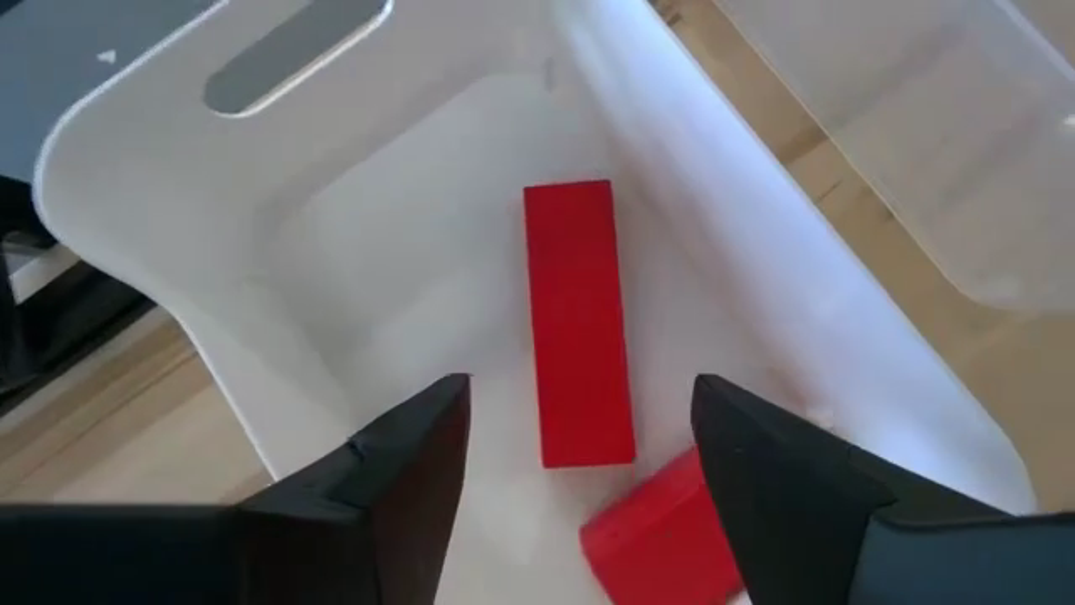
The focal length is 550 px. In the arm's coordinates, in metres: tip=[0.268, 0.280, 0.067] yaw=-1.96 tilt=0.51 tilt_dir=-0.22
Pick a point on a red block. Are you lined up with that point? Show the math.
Red block: at (576, 308)
Where the gripper would land: (593, 398)
Offset right in the picture ≈ -0.004 m
Offset up in the picture ≈ 0.029 m
Picture right, in the arm's axes = (cos(yaw), sin(yaw)) = (cos(-1.96), sin(-1.96)) = (-0.379, -0.925)
Picture up, in the arm's axes = (-sin(yaw), cos(yaw)) = (0.925, -0.379)
Move = offset right × picture right + offset up × picture up = -0.004 × (-0.379, -0.925) + 0.029 × (0.925, -0.379) = (0.028, -0.007) m
Goal = tip + move = (0.268, 0.280) + (0.028, -0.007) = (0.296, 0.273) m
Distance to move = √(0.028² + (-0.007)²) = 0.029 m
Lined up (within 0.02 m)? 0.029 ≥ 0.02, so no
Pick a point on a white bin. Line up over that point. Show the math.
White bin: at (308, 219)
Where the gripper would land: (593, 398)
Offset right in the picture ≈ -0.102 m
Offset up in the picture ≈ 0.064 m
Picture right, in the arm's axes = (cos(yaw), sin(yaw)) = (cos(-1.96), sin(-1.96)) = (-0.379, -0.925)
Picture up, in the arm's axes = (-sin(yaw), cos(yaw)) = (0.925, -0.379)
Move = offset right × picture right + offset up × picture up = -0.102 × (-0.379, -0.925) + 0.064 × (0.925, -0.379) = (0.098, 0.070) m
Goal = tip + move = (0.268, 0.280) + (0.098, 0.070) = (0.366, 0.350) m
Distance to move = √(0.098² + 0.070²) = 0.120 m
Lined up before moving (within 0.02 m)? 0.120 ≥ 0.02, so no
